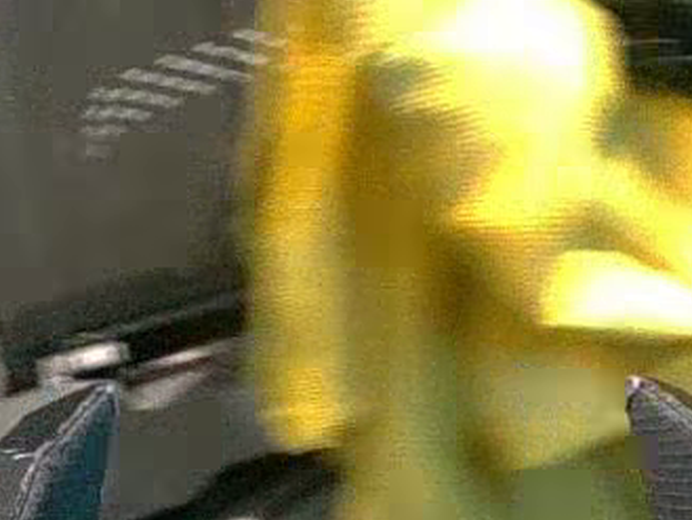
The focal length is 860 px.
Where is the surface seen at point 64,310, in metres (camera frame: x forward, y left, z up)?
(0.447, 0.151, -0.027)

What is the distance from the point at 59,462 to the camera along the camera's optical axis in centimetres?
8.4

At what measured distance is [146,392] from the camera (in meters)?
0.44

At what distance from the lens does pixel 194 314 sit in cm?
46.3

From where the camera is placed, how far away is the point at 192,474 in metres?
0.45

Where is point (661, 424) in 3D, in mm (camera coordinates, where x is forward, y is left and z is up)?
(104, -37, -19)

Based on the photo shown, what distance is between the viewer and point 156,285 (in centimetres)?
46.3

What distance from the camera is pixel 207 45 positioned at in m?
0.44

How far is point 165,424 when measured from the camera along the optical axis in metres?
0.44

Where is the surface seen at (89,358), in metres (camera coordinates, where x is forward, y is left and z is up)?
(0.445, 0.136, -0.052)

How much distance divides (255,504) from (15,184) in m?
0.22

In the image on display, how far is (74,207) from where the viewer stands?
0.44 m

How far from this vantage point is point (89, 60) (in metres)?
0.43

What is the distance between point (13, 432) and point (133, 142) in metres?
0.37
